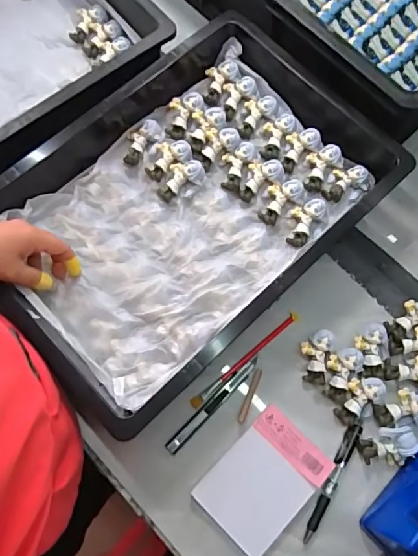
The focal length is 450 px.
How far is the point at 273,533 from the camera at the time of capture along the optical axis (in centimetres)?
46.3

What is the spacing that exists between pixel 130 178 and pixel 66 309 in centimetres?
18.2

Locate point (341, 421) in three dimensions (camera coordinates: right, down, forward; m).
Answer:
(0.149, 0.160, 0.497)

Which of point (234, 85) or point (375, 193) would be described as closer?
point (375, 193)

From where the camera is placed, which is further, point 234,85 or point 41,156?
point 234,85

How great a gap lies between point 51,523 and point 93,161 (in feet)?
1.346

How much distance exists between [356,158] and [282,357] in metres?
0.267

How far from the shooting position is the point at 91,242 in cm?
54.3

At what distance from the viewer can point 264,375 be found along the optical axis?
51.9cm

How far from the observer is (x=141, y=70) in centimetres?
54.7

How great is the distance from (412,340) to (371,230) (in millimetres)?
170

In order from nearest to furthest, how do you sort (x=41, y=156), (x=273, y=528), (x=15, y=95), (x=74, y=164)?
(x=273, y=528) < (x=41, y=156) < (x=74, y=164) < (x=15, y=95)

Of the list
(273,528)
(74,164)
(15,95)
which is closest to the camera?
(273,528)

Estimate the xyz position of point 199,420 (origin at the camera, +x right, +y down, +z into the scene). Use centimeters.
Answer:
(-1.0, 16.1, 50.4)

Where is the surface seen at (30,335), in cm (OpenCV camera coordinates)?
(-17.9, 5.8, 45.6)

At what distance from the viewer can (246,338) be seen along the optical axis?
0.528 metres

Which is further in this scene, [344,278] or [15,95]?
[15,95]

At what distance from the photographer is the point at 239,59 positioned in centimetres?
60.0

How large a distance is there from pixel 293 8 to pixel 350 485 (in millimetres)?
549

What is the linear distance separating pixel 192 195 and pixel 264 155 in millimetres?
105

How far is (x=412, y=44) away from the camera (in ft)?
2.070

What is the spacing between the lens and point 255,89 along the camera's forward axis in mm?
588

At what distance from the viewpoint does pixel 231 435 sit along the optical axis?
1.629 feet
